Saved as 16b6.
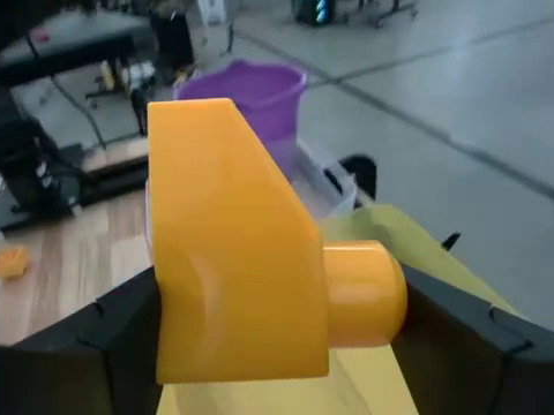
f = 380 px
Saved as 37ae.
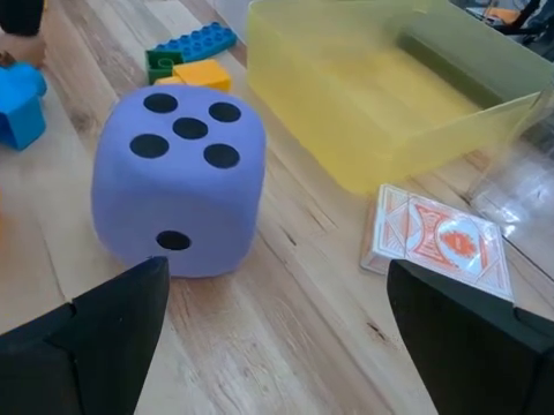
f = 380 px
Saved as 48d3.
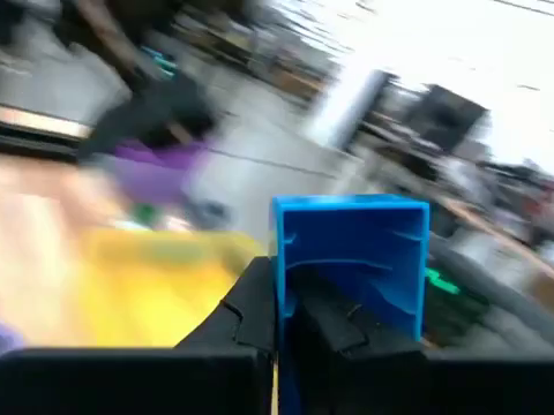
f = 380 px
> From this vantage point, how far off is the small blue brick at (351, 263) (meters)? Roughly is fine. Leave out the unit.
0.11
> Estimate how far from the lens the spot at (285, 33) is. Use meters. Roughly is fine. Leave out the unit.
4.86
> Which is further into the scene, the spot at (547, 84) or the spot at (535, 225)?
spot at (547, 84)
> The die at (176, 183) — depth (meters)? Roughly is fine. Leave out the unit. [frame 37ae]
0.16
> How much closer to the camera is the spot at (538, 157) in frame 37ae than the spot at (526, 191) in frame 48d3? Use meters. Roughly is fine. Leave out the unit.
2.53
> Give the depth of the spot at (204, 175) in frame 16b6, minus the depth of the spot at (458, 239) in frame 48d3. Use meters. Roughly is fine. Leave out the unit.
-2.93
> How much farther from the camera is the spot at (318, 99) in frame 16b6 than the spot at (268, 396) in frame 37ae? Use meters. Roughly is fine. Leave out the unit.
2.76
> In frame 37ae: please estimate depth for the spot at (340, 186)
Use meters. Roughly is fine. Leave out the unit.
0.30
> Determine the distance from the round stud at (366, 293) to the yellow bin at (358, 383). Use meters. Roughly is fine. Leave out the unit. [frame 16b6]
0.24
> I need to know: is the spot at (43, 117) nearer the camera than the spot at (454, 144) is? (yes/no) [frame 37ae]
yes
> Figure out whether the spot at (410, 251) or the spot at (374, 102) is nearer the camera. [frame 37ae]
spot at (410, 251)
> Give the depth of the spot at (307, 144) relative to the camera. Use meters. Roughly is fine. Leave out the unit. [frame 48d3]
4.96
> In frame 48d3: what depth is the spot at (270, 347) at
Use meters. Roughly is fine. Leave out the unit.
0.06
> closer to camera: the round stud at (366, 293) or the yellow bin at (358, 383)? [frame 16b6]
round stud
